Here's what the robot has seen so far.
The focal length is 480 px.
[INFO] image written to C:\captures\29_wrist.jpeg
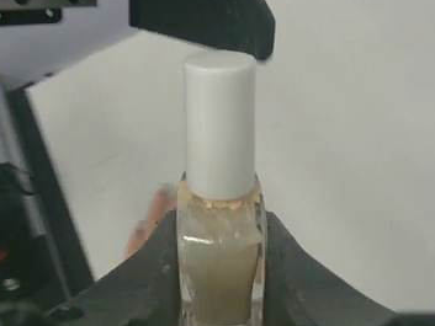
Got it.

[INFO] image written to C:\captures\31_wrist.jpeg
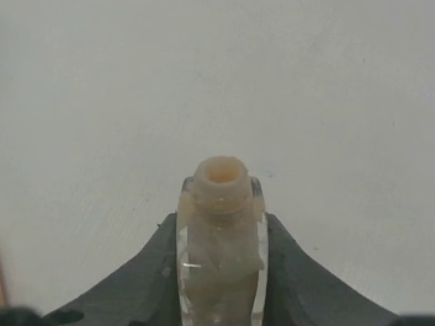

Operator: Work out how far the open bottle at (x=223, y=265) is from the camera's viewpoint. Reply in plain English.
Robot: The open bottle at (x=223, y=265) is at a depth of 10.6 centimetres.
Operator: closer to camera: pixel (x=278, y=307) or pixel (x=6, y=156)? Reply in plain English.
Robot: Of pixel (x=278, y=307) and pixel (x=6, y=156), the shallower in depth is pixel (x=278, y=307).
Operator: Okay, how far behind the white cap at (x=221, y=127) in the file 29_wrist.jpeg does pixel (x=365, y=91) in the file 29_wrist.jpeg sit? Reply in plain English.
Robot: Along the viewing axis, pixel (x=365, y=91) in the file 29_wrist.jpeg lies beyond the white cap at (x=221, y=127) in the file 29_wrist.jpeg by 49.6 centimetres.
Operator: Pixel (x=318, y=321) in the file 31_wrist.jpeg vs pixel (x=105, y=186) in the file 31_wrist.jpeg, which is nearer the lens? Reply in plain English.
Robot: Comparing pixel (x=318, y=321) in the file 31_wrist.jpeg and pixel (x=105, y=186) in the file 31_wrist.jpeg, the smaller distance from the camera belongs to pixel (x=318, y=321) in the file 31_wrist.jpeg.
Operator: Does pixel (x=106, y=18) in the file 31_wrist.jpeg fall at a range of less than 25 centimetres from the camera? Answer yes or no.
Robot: no
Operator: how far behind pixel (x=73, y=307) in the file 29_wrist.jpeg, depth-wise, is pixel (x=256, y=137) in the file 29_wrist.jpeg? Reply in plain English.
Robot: The difference in camera distance, pixel (x=256, y=137) in the file 29_wrist.jpeg minus pixel (x=73, y=307) in the file 29_wrist.jpeg, is 51.1 centimetres.
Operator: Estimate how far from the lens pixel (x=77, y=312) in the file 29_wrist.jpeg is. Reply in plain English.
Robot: The camera is separated from pixel (x=77, y=312) in the file 29_wrist.jpeg by 7.6 centimetres.
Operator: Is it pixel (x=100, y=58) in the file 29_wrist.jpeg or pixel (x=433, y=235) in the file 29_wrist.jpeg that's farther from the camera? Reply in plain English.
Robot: Checking pixel (x=100, y=58) in the file 29_wrist.jpeg against pixel (x=433, y=235) in the file 29_wrist.jpeg, the farther from the camera turns out to be pixel (x=100, y=58) in the file 29_wrist.jpeg.
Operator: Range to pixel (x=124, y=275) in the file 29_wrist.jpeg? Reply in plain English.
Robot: From the lens, pixel (x=124, y=275) in the file 29_wrist.jpeg is about 9.5 centimetres away.
